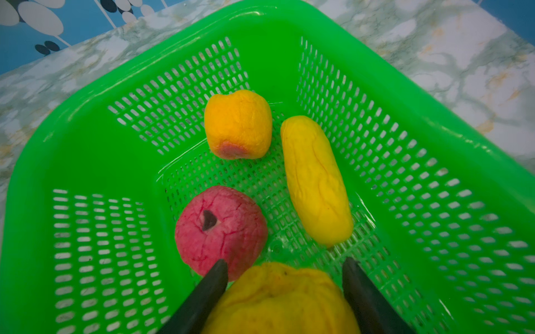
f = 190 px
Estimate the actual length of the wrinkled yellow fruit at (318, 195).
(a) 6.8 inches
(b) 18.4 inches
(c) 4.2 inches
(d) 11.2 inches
c

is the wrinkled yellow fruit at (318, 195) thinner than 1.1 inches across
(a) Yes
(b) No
b

